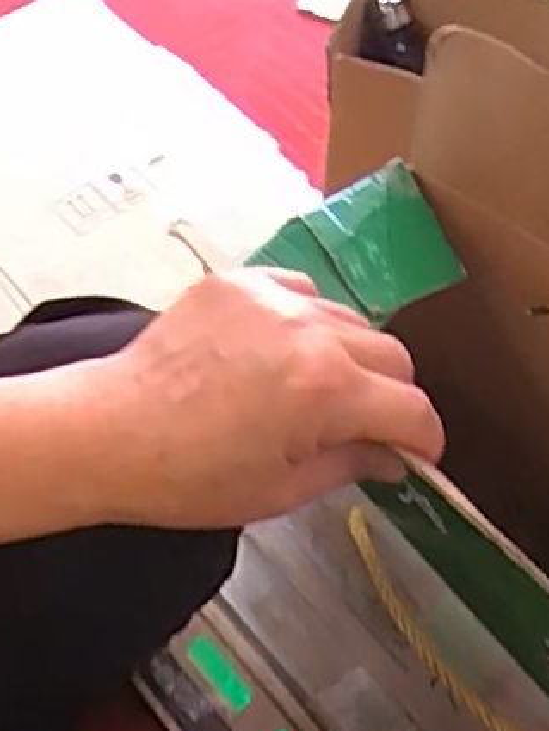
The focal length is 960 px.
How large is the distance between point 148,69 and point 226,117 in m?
0.11

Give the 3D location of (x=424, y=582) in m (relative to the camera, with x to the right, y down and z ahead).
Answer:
(0.064, 0.093, 0.415)

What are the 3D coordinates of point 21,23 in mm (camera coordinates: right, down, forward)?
(-301, -407, 1132)

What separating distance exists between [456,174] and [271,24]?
0.71m

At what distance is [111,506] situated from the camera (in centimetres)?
30.5

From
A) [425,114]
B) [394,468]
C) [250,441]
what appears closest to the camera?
[250,441]

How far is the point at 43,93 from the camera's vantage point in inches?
42.01

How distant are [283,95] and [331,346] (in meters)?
0.83

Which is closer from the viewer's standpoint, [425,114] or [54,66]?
[425,114]

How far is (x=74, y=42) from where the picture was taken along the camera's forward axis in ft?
3.58

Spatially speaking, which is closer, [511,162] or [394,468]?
[394,468]

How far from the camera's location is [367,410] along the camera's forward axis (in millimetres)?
296

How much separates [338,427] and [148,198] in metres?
0.73

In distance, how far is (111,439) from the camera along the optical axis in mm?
293

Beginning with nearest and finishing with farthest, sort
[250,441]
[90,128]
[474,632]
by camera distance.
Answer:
1. [250,441]
2. [474,632]
3. [90,128]

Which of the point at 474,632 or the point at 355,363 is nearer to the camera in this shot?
the point at 355,363

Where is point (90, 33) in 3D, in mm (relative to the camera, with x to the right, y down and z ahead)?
(-212, -382, 1094)

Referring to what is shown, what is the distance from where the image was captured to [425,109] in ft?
1.50

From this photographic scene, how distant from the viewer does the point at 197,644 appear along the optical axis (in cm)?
66.2

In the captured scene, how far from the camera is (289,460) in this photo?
0.30 m

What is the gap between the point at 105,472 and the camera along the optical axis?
29.5 cm

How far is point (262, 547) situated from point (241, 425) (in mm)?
388

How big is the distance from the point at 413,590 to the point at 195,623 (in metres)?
0.27
